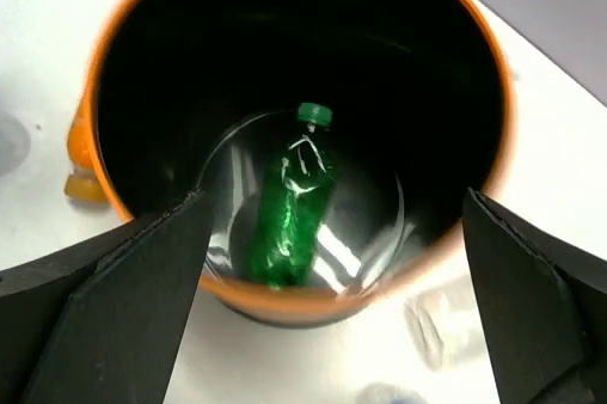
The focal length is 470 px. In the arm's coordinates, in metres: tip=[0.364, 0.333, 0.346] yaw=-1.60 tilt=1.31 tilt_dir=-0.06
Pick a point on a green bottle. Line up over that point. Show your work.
Green bottle: pixel (288, 207)
Where the gripper would land: (304, 303)
Error right in the image ≈ -0.020 m
Error up in the image ≈ 0.080 m
Image right, in the arm's axes = (cos(yaw), sin(yaw)) = (cos(-1.60), sin(-1.60)) = (-0.029, -1.000)
Image up, in the arm's axes = (-sin(yaw), cos(yaw)) = (1.000, -0.029)
Move = error right × image right + error up × image up = -0.020 × (-0.029, -1.000) + 0.080 × (1.000, -0.029) = (0.081, 0.018) m
Goal = tip + move = (0.364, 0.333) + (0.081, 0.018) = (0.445, 0.351) m
Length of the move = √(0.081² + 0.018²) = 0.083 m
Lined up before moving (within 0.02 m)? 0.083 ≥ 0.02, so no
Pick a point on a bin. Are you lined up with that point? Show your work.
Bin: pixel (501, 111)
Where the gripper would land: (304, 303)
Error right in the image ≈ 0.096 m
Error up in the image ≈ 0.078 m
Image right, in the arm's axes = (cos(yaw), sin(yaw)) = (cos(-1.60), sin(-1.60)) = (-0.029, -1.000)
Image up, in the arm's axes = (-sin(yaw), cos(yaw)) = (1.000, -0.029)
Move = error right × image right + error up × image up = 0.096 × (-0.029, -1.000) + 0.078 × (1.000, -0.029) = (0.075, -0.098) m
Goal = tip + move = (0.364, 0.333) + (0.075, -0.098) = (0.439, 0.235) m
Length of the move = √(0.075² + (-0.098)²) = 0.123 m
Lined up (within 0.02 m)? 0.123 ≥ 0.02, so no
